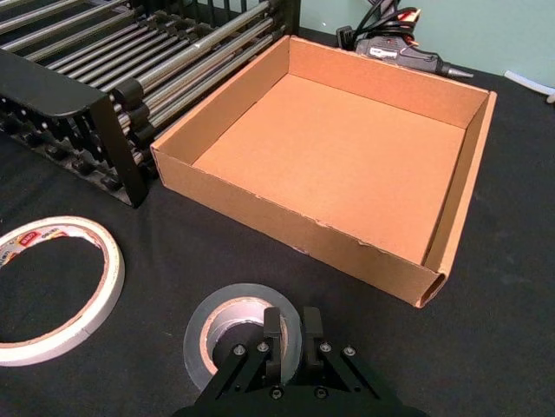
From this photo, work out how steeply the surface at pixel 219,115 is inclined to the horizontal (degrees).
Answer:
89 degrees
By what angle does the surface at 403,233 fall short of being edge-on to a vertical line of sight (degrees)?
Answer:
89 degrees
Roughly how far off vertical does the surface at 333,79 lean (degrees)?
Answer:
4 degrees
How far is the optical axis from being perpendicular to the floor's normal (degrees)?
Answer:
50 degrees
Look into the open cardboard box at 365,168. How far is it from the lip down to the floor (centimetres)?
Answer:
3.9 cm
